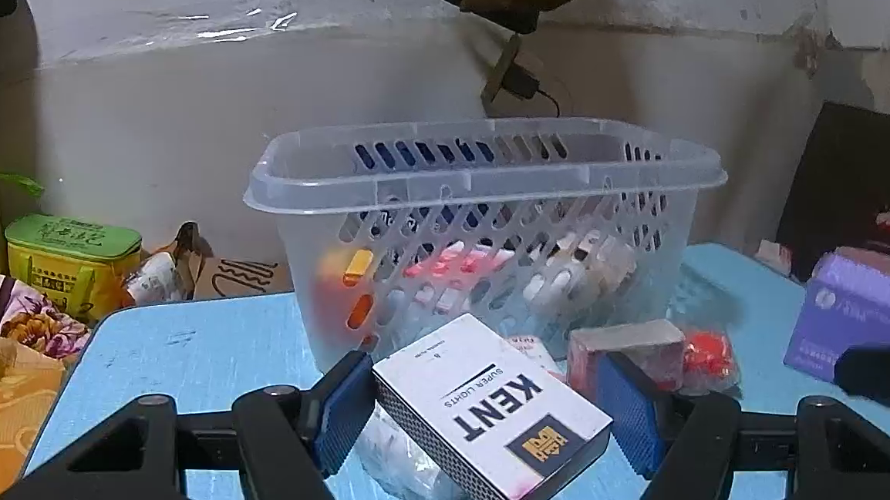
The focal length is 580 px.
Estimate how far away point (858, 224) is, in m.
1.062
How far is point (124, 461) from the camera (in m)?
0.077
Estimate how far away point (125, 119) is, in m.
0.935
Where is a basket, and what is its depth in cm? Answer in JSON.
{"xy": [543, 226], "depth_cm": 31.2}
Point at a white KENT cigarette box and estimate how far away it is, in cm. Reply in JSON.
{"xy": [504, 428], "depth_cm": 12.1}
